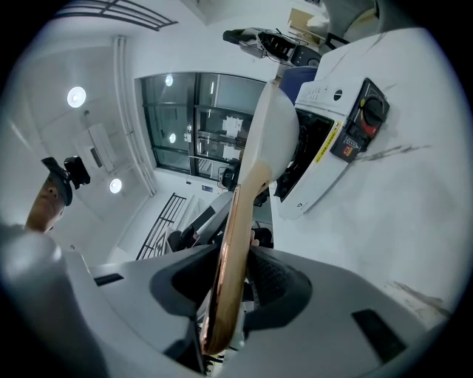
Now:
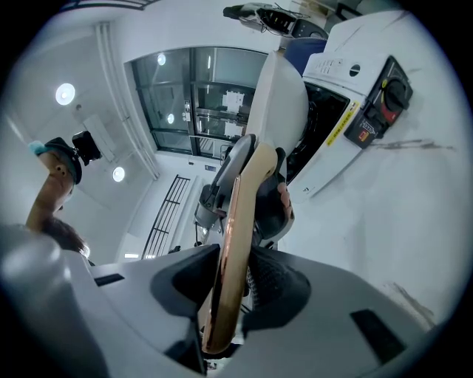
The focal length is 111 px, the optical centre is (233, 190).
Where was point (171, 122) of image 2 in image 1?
[172, 141]
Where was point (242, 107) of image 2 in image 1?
[241, 132]
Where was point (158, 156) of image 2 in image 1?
[157, 173]
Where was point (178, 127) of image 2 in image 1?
[179, 147]
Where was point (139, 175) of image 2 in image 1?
[136, 189]
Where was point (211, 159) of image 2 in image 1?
[208, 179]
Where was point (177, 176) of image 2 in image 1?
[174, 194]
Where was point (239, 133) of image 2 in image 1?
[237, 157]
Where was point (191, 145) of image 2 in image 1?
[189, 165]
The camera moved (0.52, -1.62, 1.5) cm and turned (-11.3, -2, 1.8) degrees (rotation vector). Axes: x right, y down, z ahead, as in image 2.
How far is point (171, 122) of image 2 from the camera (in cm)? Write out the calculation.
Match in image 1: (172, 141)
Lens distortion: too large to triangulate
Estimated depth ≈ 313.5 cm
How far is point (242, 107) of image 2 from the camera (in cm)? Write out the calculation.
Match in image 1: (241, 132)
Lens distortion: too large to triangulate
Estimated depth ≈ 252.0 cm
